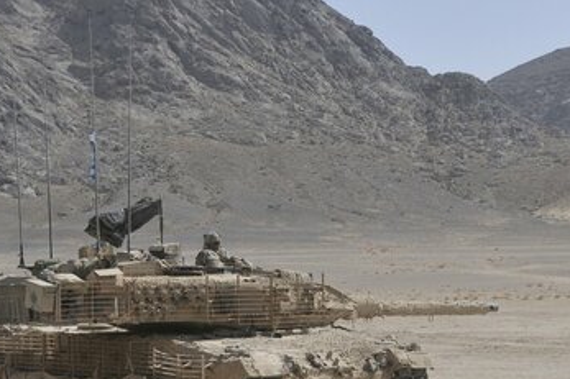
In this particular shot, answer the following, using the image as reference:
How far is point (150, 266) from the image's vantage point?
18.7 metres

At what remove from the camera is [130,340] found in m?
18.4

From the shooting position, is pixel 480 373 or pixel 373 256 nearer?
pixel 480 373

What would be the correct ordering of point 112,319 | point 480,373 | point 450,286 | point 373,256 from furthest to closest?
1. point 373,256
2. point 450,286
3. point 480,373
4. point 112,319

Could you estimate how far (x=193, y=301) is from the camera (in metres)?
18.2

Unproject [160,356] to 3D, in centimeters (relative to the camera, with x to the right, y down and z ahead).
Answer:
(-143, 192, 1761)

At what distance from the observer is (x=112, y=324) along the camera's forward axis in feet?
58.8

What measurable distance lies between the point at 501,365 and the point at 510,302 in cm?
1806

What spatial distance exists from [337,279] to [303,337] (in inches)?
1595

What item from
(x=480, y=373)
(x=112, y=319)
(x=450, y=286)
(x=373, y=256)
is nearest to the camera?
(x=112, y=319)

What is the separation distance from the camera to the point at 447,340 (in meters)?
33.1

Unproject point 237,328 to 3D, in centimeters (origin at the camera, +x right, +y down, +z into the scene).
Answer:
(-58, 169, 1859)

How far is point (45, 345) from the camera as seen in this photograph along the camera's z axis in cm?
1957

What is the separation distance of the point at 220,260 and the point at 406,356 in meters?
2.94

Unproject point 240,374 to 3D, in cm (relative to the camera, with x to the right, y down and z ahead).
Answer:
(-48, 201, 1662)

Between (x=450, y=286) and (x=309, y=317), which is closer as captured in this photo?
(x=309, y=317)

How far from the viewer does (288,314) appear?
745 inches

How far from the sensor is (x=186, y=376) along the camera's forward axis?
17159 mm

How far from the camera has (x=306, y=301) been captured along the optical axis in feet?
62.8

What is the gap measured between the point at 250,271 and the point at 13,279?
117 inches

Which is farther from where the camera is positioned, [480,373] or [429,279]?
[429,279]

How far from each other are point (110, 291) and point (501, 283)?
40.4 m

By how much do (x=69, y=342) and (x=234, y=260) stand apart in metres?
2.45
